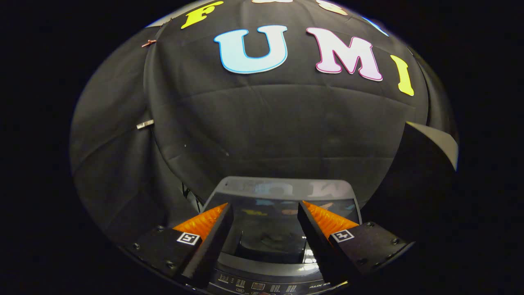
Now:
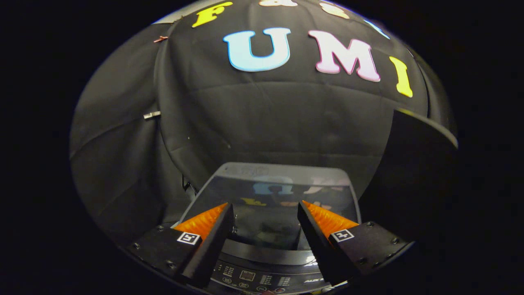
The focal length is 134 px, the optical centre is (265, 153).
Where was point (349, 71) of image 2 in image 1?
[351, 70]
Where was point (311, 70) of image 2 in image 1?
[311, 70]
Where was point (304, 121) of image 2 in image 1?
[305, 125]
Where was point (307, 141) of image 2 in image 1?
[308, 145]
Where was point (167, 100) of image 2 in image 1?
[159, 109]
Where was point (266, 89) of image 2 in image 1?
[263, 93]
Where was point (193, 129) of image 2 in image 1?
[189, 137]
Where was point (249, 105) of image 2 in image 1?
[246, 110]
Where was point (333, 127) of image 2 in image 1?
[334, 130]
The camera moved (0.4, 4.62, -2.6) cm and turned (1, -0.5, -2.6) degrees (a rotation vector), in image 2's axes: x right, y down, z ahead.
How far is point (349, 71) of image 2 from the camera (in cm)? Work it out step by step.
Match in image 1: (351, 70)
Lens distortion: too large to triangulate
Depth by eye ≈ 39.6 cm
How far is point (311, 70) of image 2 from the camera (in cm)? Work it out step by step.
Match in image 1: (311, 70)
Lens distortion: too large to triangulate
Depth by eye ≈ 43.8 cm
